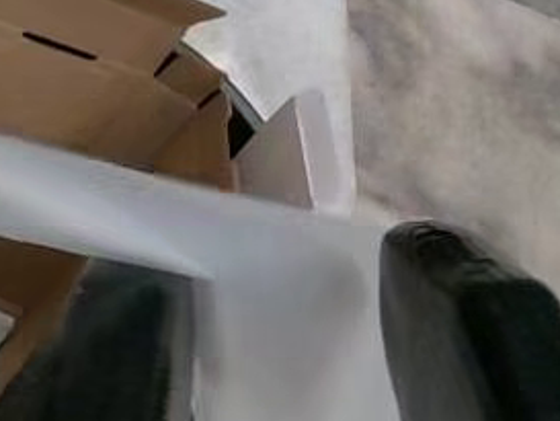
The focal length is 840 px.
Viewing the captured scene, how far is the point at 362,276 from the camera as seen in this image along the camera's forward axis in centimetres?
9.8

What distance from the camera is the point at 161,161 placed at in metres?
0.42

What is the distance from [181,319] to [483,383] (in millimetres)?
26

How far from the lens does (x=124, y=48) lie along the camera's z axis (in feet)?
1.22

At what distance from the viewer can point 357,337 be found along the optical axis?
0.10 m

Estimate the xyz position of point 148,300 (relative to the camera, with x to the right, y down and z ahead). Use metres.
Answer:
(-0.012, 0.008, 0.072)

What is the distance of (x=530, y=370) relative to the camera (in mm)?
65

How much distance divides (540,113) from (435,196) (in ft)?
0.54

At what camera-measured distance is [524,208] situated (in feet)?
2.72

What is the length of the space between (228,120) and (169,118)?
0.116 feet

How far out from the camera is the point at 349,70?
787 millimetres

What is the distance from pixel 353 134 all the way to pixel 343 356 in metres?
0.68

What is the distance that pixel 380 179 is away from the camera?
77.4cm

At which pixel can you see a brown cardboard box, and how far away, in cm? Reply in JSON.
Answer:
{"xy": [5, 70], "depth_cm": 35.6}

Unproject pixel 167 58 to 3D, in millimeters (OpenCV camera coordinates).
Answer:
(-54, -72, 387)
